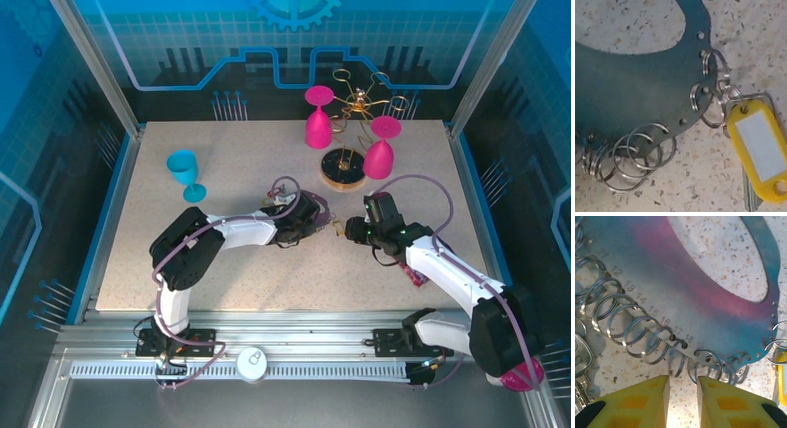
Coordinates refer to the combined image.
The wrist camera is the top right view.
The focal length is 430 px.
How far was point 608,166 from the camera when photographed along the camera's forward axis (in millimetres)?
229

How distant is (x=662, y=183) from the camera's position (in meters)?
0.211

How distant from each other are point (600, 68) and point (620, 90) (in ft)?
0.062

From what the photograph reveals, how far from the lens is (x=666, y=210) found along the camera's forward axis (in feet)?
0.678

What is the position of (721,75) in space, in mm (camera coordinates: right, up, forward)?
(20, 14, 207)

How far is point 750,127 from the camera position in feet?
0.632

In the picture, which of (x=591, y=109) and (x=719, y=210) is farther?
(x=591, y=109)

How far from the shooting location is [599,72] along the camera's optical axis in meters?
0.245

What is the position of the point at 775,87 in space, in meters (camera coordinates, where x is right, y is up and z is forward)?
(0.043, 0.009, 0.192)

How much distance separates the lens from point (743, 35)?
206 mm

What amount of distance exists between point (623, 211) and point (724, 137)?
0.065 meters

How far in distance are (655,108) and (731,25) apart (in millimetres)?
56

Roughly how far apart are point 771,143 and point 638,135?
72mm

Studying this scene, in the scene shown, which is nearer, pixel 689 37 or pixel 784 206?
pixel 784 206

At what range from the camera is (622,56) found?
9.42 inches

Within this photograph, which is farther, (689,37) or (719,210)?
(689,37)

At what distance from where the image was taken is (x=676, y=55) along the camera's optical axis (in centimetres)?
22.3

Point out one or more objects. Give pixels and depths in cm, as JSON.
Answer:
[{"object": "yellow-tagged key", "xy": [762, 151], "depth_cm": 18.7}]
